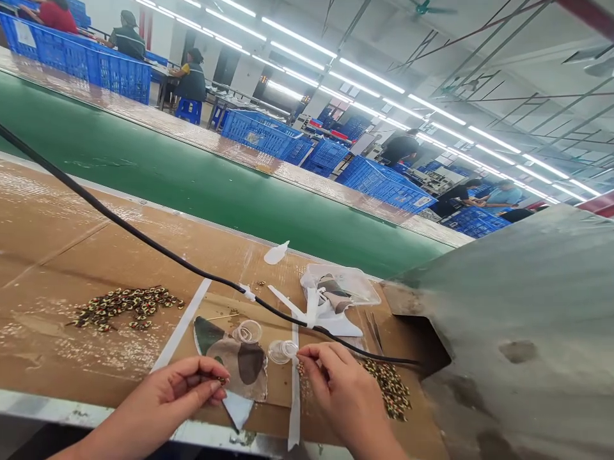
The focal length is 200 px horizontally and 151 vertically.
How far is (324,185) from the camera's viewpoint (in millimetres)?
1237

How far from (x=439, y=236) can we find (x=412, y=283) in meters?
1.09

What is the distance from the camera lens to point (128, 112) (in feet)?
2.67

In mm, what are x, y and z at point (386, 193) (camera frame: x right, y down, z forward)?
(542, -349, 1611)

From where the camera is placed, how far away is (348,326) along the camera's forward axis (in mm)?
431

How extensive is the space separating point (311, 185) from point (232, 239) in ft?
2.49

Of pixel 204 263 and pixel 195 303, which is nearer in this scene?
pixel 195 303

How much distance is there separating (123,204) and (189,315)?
34.8 cm

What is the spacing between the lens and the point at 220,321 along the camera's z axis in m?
0.31

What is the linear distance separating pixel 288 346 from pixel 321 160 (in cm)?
318.0

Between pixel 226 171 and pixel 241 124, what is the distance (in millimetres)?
644

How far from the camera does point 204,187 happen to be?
0.60 metres

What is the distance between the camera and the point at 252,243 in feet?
1.62

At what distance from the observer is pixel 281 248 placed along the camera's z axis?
444 mm

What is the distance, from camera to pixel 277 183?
3.029 feet

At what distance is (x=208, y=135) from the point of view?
1.07 metres

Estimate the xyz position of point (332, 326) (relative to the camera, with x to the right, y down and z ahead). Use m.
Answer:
(0.045, 0.247, 0.414)

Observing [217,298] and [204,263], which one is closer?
[217,298]

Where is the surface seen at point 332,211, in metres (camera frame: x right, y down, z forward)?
(0.107, -0.112, 0.979)

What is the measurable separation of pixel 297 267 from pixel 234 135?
1183mm
